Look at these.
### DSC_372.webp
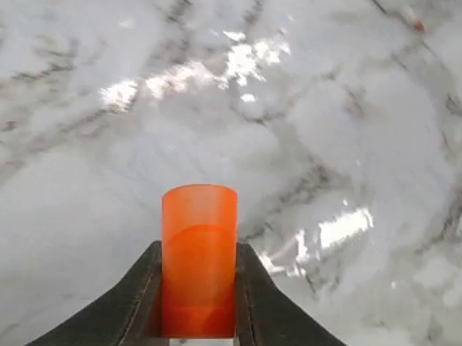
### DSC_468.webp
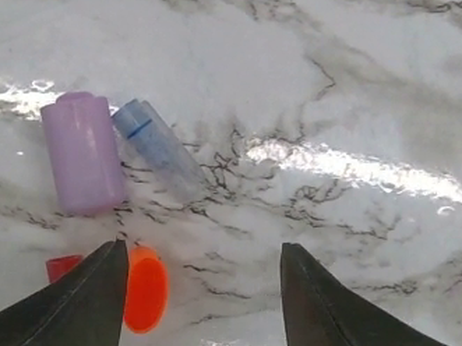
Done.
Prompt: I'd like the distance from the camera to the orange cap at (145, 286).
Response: 18.7 centimeters.

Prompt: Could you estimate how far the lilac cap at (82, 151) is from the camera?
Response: 19.0 centimeters.

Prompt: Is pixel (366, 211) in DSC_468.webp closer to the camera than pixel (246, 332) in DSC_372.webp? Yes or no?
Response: No.

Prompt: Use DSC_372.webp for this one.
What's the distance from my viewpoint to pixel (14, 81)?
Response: 21.0 centimeters.

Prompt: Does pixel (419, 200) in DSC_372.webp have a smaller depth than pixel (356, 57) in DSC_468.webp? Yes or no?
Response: No.

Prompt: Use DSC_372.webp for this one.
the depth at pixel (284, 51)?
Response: 25.3 centimeters.

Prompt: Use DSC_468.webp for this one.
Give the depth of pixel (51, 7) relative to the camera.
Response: 20.6 centimeters.

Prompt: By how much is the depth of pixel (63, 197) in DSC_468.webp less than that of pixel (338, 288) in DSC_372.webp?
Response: 6.3 centimeters.

